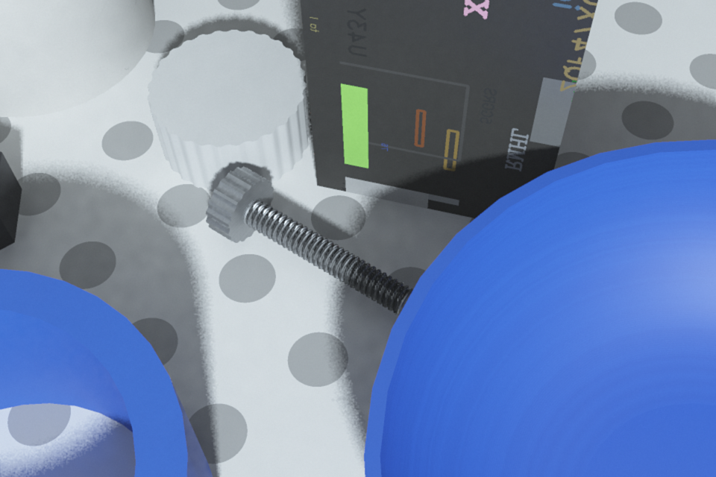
The cap at (230, 107) is how far from the camera, in inches? -> 9.8
What's the camera's distance to pixel (196, 419), in inches? -> 8.7
Which is farther from the spot the photo was taken from, pixel (576, 129) or pixel (584, 443)? -> pixel (576, 129)
Find the distance between the bolt at (254, 212) and the camera. Use inches. -> 9.4
How much distance separates the camera from pixel (590, 329), in inches? -> 8.7
what is distance of pixel (620, 371) to the camera
Use inches. -> 8.7
Nearer to camera: pixel (444, 251), or pixel (434, 120)? -> pixel (444, 251)
